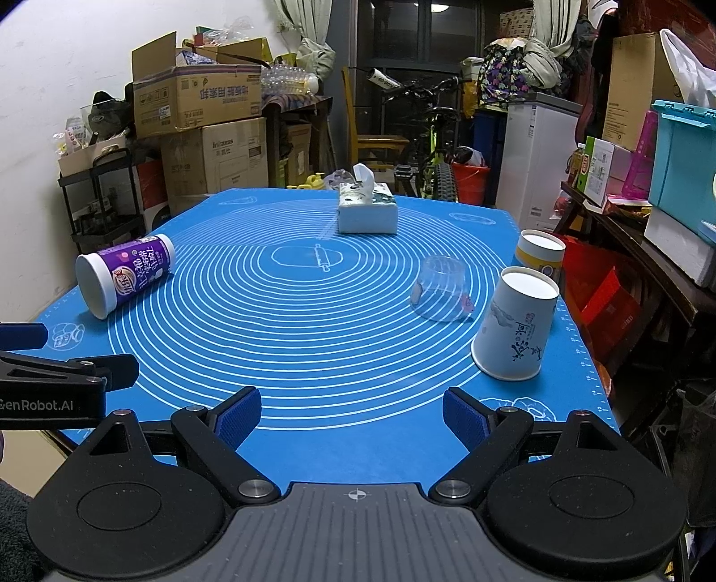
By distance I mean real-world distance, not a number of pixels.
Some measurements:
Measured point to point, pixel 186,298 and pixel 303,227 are 233 mm apart.
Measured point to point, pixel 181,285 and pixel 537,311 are 376 mm apart.
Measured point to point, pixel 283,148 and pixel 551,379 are 1484 mm apart.
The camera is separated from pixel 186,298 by 340 mm.
